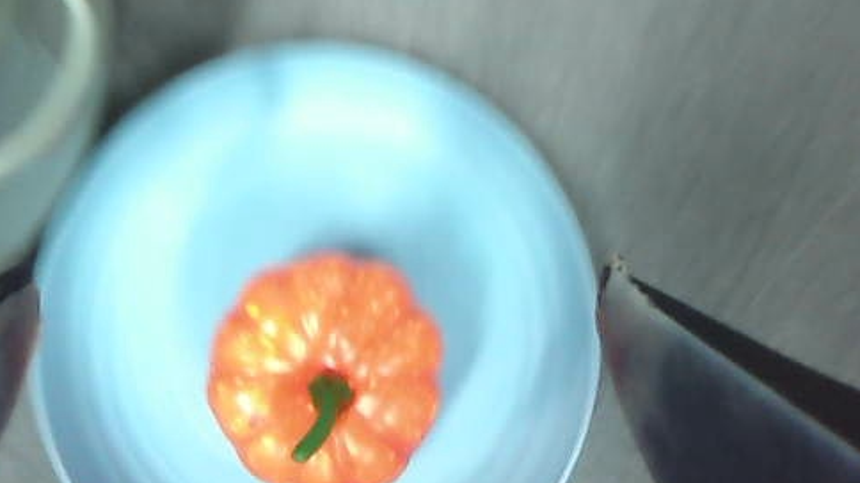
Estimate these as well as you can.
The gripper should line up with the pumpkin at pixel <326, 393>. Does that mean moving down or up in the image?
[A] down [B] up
[A] down

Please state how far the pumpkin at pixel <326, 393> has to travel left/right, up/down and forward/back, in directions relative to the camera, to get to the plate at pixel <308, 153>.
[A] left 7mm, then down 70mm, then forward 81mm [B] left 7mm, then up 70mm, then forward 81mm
[B] left 7mm, then up 70mm, then forward 81mm

